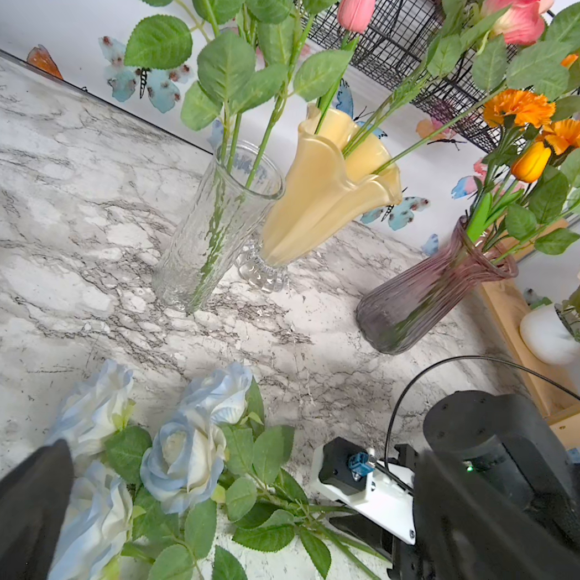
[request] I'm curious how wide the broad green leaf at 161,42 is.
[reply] 1.7 inches
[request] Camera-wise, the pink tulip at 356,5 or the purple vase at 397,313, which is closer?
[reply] Looks like the pink tulip.
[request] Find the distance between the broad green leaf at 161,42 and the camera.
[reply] Roughly 10.2 inches.
